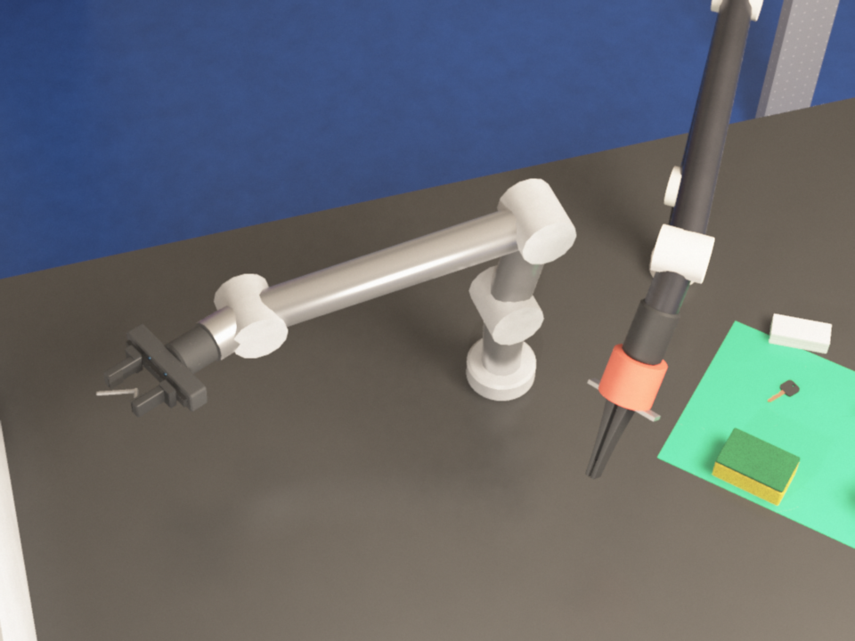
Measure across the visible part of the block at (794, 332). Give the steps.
Actual span: about 8.6 cm
Opposite edges: (770, 328), (829, 339)
Span in the image = sqrt((829 - 770)^2 + (339 - 328)^2) = 60 px
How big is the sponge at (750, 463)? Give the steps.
Actual span: about 10.1 cm
Opposite edges: (721, 449), (790, 482)
Span in the image = sqrt((790 - 721)^2 + (482 - 449)^2) = 76 px
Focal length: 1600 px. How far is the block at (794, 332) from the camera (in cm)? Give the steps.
Distance = focal length * actual span / span in the image = 1600 * 8.6 / 60 = 229.3 cm
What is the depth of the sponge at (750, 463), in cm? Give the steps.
Distance = focal length * actual span / span in the image = 1600 * 10.1 / 76 = 212.6 cm
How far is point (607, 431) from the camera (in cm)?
199.2
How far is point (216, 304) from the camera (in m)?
2.12
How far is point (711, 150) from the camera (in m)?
1.97
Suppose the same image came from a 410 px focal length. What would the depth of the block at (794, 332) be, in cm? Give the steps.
Distance = focal length * actual span / span in the image = 410 * 8.6 / 60 = 58.8 cm
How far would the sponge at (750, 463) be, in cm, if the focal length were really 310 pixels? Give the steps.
Distance = focal length * actual span / span in the image = 310 * 10.1 / 76 = 41.2 cm
